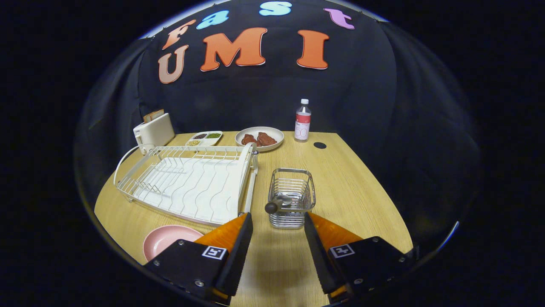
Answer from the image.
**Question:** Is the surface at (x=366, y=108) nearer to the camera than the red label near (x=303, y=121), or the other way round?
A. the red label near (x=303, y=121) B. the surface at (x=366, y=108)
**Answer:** A.

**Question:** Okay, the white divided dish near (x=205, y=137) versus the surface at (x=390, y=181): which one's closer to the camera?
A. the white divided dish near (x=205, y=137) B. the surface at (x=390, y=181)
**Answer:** A.

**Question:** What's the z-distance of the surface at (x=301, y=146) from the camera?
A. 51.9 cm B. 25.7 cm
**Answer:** A.

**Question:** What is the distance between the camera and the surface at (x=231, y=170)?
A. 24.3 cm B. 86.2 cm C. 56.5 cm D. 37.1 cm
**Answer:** D.

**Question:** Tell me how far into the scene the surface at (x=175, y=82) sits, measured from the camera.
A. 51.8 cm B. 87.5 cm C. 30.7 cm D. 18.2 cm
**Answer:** A.

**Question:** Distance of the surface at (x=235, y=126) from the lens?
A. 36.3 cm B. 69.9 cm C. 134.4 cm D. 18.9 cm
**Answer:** B.

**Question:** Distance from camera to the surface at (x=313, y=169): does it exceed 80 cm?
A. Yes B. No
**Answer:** B.

